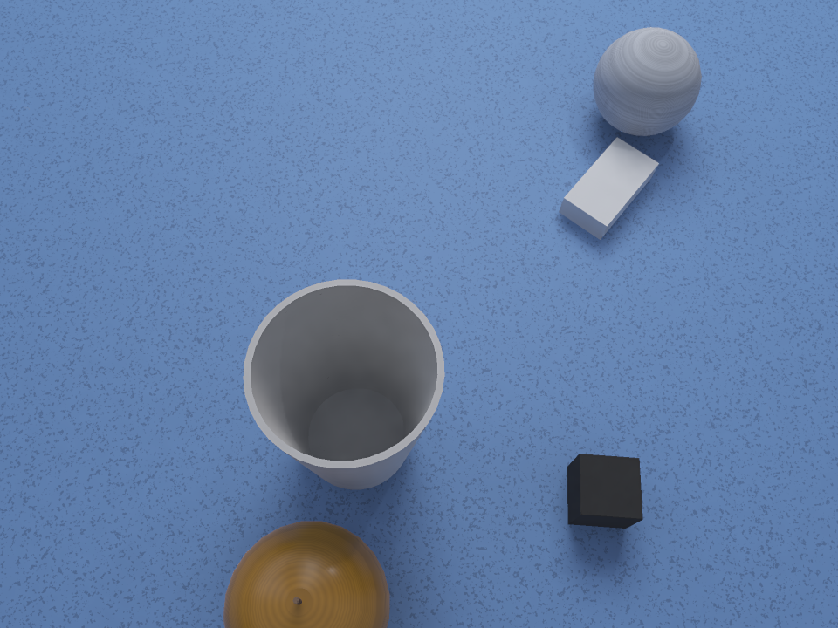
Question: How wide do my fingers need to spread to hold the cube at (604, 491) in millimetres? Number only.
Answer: 37

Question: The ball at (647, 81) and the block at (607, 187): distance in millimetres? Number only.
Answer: 67

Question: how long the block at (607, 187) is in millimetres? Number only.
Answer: 64

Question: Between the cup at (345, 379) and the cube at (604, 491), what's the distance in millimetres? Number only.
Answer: 148

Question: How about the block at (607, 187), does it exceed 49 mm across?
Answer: no

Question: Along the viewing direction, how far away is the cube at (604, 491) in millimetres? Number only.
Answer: 371

